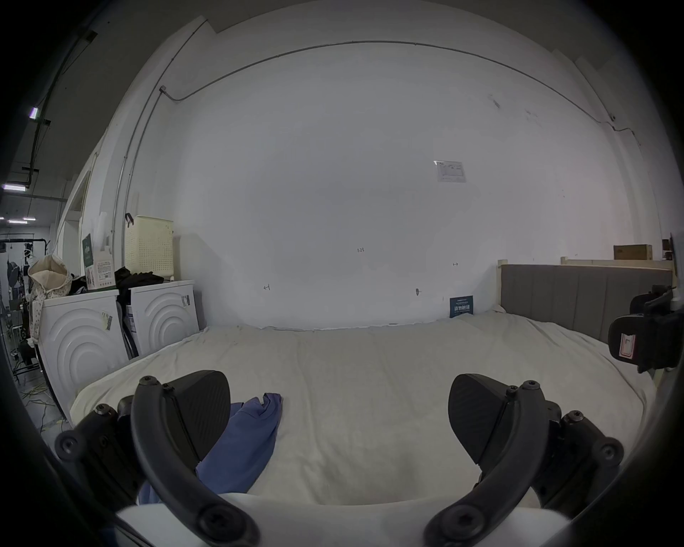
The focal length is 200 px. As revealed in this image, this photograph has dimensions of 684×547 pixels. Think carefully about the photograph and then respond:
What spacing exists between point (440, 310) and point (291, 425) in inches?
43.72

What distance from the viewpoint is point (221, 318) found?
136.1 centimetres

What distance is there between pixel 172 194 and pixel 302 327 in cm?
175.3

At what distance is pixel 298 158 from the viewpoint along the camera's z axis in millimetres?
1236

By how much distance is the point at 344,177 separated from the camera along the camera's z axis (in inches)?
47.85

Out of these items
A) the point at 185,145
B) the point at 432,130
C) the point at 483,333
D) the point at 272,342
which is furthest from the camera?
the point at 185,145

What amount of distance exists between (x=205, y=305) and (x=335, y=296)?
1061 mm

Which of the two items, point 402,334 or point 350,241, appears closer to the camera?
point 402,334

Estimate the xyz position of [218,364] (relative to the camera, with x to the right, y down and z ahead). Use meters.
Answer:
(-0.492, 0.358, 0.656)

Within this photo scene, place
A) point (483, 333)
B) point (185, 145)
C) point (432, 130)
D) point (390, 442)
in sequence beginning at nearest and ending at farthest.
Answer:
point (390, 442) < point (483, 333) < point (432, 130) < point (185, 145)

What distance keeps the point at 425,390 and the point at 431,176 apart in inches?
49.06

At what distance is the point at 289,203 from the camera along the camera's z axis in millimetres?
1259

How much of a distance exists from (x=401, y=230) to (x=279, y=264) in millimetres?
812

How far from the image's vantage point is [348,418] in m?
0.404

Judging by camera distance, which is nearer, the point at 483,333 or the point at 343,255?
the point at 483,333

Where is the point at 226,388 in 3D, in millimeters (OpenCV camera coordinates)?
(-56, 55, 78)

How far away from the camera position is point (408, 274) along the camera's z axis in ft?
3.965

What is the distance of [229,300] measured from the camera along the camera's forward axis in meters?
1.346

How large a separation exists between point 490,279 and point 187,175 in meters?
2.590

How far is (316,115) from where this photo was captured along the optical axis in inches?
47.37

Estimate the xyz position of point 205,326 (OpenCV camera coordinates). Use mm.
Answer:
(-1128, 426, 1388)

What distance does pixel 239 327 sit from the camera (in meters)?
1.193

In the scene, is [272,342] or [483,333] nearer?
[483,333]
